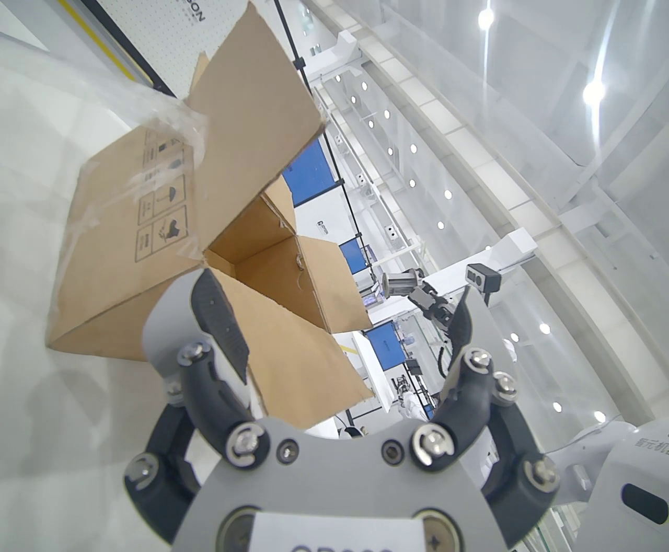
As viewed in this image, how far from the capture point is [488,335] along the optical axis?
93mm

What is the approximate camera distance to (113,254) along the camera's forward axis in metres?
0.196

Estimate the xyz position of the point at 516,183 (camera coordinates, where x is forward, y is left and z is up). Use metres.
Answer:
(4.403, -3.174, 1.676)

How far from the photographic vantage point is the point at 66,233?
9.17 inches

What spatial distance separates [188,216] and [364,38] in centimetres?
781.6

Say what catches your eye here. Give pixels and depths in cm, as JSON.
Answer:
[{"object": "box", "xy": [157, 219], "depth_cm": 19.6}]

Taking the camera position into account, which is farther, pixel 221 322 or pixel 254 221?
pixel 254 221

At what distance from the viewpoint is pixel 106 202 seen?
230 millimetres

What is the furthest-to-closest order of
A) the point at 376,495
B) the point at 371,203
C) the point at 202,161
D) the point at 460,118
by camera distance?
the point at 371,203 → the point at 460,118 → the point at 202,161 → the point at 376,495

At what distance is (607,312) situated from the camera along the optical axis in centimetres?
356.6

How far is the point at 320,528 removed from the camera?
0.046 metres

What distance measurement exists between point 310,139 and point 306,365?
0.193 m

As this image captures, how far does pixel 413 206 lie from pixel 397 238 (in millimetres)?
965

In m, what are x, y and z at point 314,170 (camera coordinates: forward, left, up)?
(3.024, 0.324, 1.293)

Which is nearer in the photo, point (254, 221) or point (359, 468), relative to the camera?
point (359, 468)

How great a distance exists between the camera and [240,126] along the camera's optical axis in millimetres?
176

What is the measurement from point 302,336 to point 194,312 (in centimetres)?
19.5

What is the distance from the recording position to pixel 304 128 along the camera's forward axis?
13.0 cm
